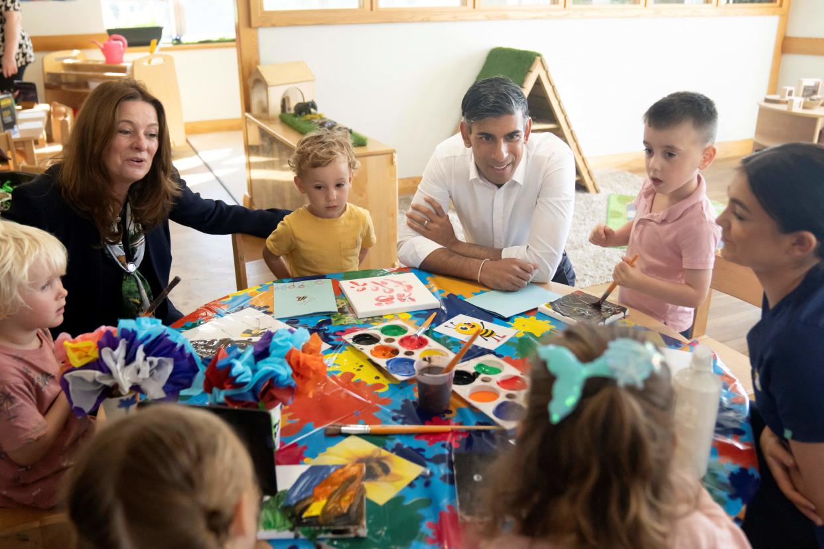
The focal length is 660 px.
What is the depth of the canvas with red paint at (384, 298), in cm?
173.6
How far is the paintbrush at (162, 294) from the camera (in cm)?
157.8
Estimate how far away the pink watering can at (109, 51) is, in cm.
599.6
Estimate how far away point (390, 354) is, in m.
1.483
